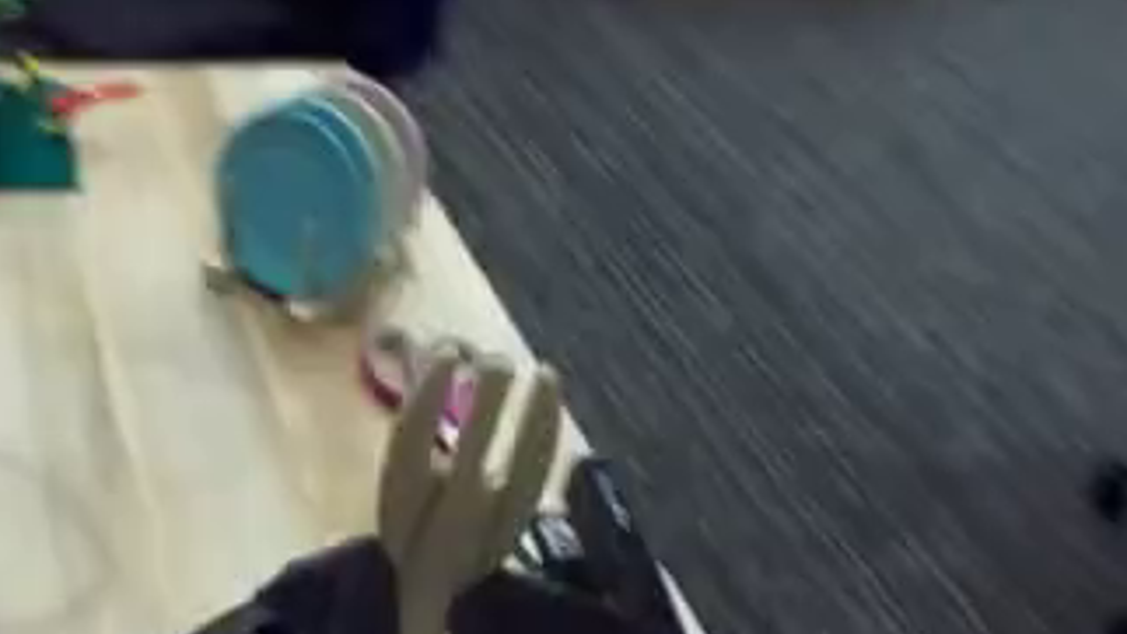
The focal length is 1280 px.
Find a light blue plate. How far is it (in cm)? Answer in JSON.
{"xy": [299, 166], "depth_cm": 77.2}
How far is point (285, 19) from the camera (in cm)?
178.7
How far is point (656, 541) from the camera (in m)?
1.902
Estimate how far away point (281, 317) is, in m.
0.801
